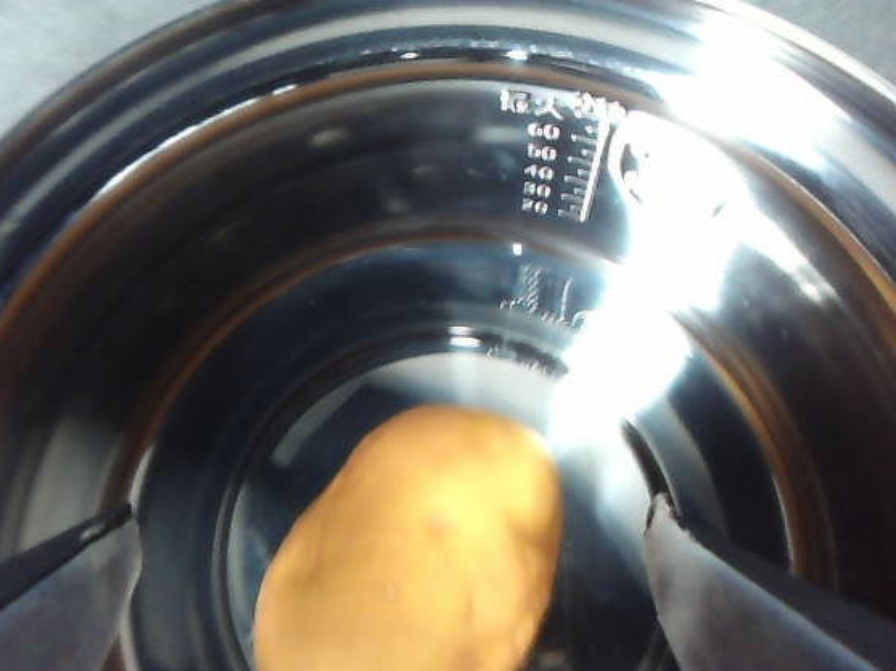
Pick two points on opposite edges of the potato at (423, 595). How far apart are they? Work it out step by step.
Actual size ≈ 6.2 cm
Edge pixels: (265, 574), (545, 612)
Apparent size = √((545 - 265)² + (612 - 574)²) = 283 px
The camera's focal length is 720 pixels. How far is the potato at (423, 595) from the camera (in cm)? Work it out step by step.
Distance = focal length × actual size / apparent size = 720 × 6.2 / 283 = 15.8 cm
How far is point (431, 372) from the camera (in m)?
0.219
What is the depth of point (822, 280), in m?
0.147
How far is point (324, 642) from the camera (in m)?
0.145
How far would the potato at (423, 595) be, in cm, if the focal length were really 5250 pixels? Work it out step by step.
Distance = focal length × actual size / apparent size = 5250 × 6.2 / 283 = 115.0 cm
